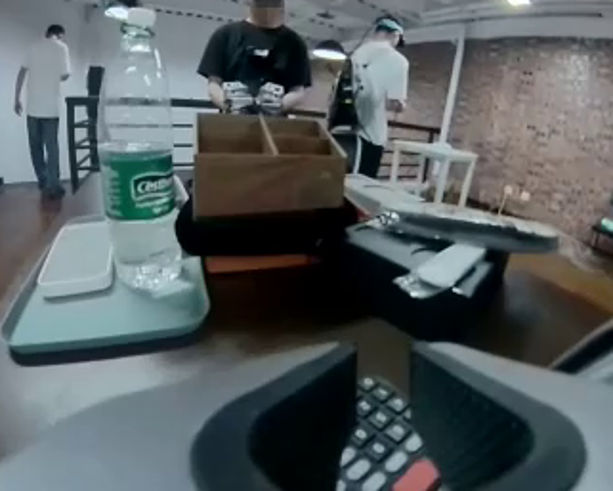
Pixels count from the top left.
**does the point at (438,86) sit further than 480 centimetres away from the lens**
No.

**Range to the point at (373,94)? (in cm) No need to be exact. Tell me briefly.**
Estimated at 156 centimetres.

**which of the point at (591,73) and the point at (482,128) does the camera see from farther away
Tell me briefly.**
Probably the point at (482,128).

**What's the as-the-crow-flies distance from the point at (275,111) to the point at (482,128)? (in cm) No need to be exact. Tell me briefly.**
Roughly 341 centimetres in a straight line.

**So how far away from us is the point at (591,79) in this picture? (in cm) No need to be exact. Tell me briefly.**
The depth is 178 centimetres.

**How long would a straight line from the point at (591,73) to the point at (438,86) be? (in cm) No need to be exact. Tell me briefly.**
Approximately 215 centimetres.

